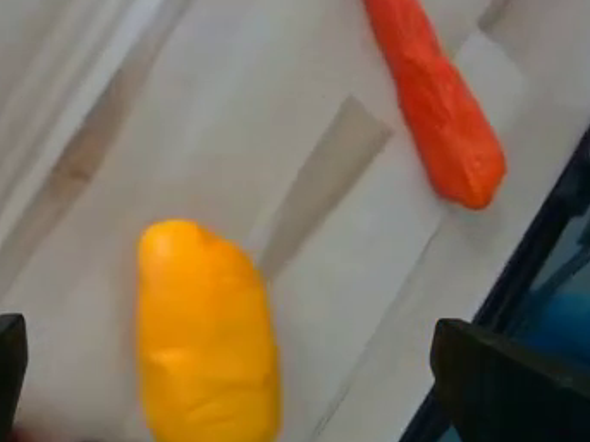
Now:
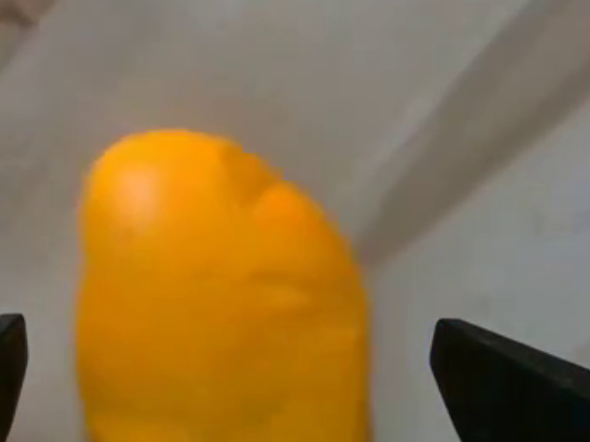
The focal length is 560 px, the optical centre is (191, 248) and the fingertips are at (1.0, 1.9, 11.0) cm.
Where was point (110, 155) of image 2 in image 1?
[147, 233]
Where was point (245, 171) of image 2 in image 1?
[206, 234]
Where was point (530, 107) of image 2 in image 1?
[331, 189]
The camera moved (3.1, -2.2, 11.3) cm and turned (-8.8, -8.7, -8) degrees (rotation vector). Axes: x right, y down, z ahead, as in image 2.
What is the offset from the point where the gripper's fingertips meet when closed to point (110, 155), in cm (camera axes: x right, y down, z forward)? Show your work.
Match in image 1: (147, 233)
Lens distortion: small
With the camera's turn undone = (147, 233) rotated by (8.8, 8.7, 8) degrees = (241, 146)
Parallax in x = 241 - 110 = 131 px
Pixels from centre = 241 - 191 = 50 px
Depth = (focal length · move right - pixels from centre · move ahead) / parallax = (560 · 3.1 - 50 · 11.3) / 131 = (1736 - 565) / 131 = 1171 / 131 = 8.9 cm
Right of the camera = (x - centre x) · depth / focal length = (110 - 191) · 8.9 / 560 = -1.3 cm
Down from the camera = (y - centre y) · depth / focal length = (155 - 248) · 8.9 / 560 = -1.5 cm
From the fingertips = (right, down, depth) - fingertips = (-1.3, -1.5, 8.9) - (1.0, 1.9, 11.0) = (-2.3, -3.4, -2.1) cm
If I closed now, would that point be between the fingertips? no
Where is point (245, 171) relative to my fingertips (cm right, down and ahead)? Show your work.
Match in image 1: (206, 234)
Lens distortion: small
With the camera's turn undone = (206, 234) rotated by (8.8, 8.7, 8) degrees = (301, 154)
Parallax in x = 301 - 245 = 56 px
Pixels from centre = 301 - 191 = 110 px
Depth = (focal length · move right - pixels from centre · move ahead) / parallax = (560 · 3.1 - 110 · 11.3) / 56 = (1736 - 1243) / 56 = 493 / 56 = 8.8 cm
Right of the camera = (x - centre x) · depth / focal length = (245 - 191) · 8.8 / 560 = 0.8 cm
Down from the camera = (y - centre y) · depth / focal length = (171 - 248) · 8.8 / 560 = -1.2 cm
From the fingertips = (right, down, depth) - fingertips = (0.8, -1.2, 8.8) - (1.0, 1.9, 11.0) = (-0.2, -3.1, -2.2) cm
If I closed now, would that point be between the fingertips? no
